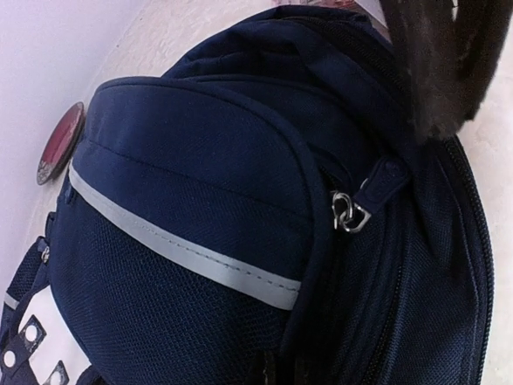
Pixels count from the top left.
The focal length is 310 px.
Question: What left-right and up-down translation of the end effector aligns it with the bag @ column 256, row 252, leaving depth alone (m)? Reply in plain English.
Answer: To point right at the bag, I need to shift 0.009 m left and 0.031 m up.

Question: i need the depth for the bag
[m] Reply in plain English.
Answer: The estimated depth of the bag from the camera is 0.099 m.

